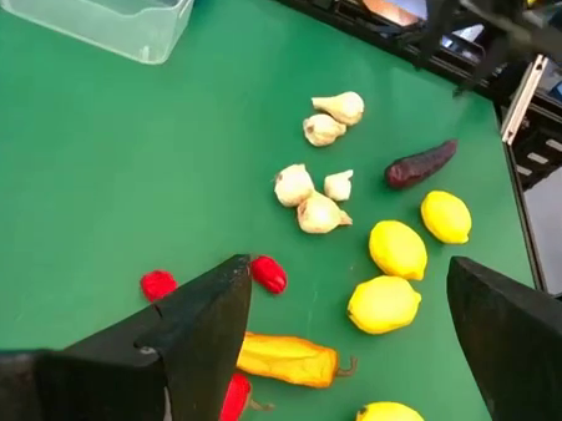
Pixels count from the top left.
| forward reach from the jaw tips to the white garlic bulb near (319,214) (cm) | 27.9 |
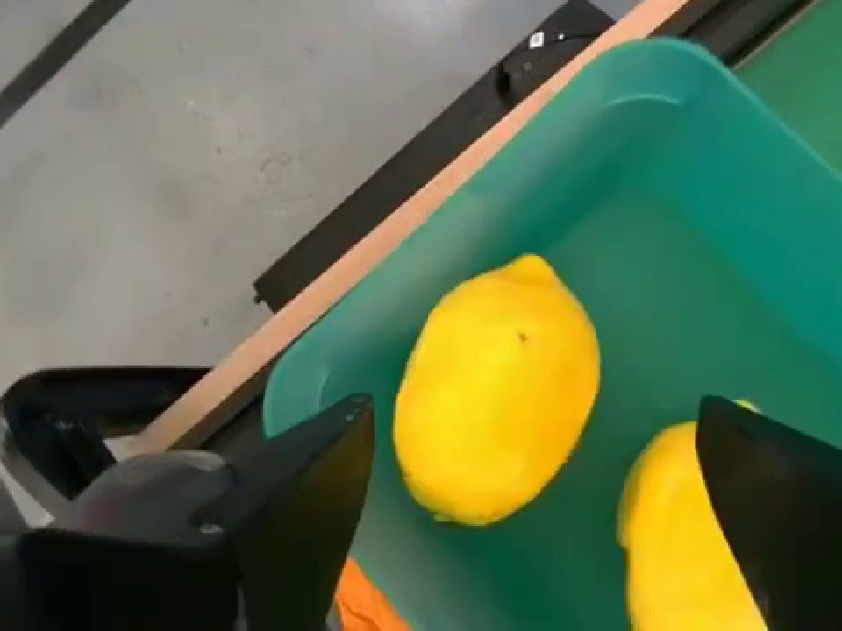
| forward reach from the jaw tips to the lemon near (497,393) (cm) | 2.2 |
